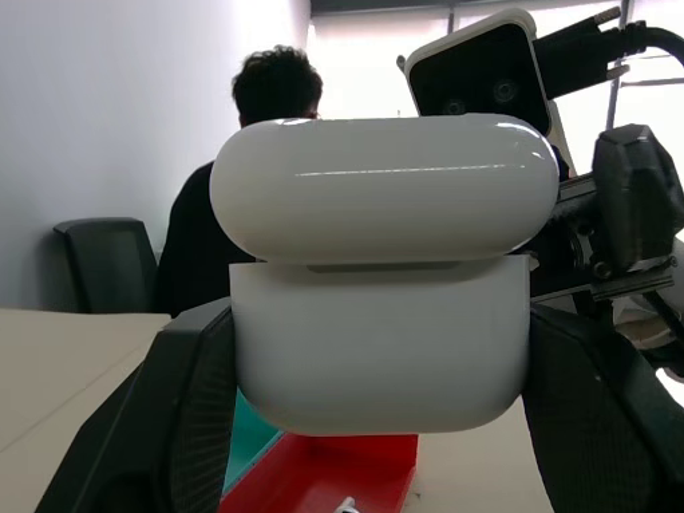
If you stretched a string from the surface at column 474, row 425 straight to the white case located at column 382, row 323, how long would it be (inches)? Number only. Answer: 0.9
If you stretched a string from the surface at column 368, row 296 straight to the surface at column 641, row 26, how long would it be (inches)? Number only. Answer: 5.7
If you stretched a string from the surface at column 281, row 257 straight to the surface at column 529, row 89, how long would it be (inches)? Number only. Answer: 5.4
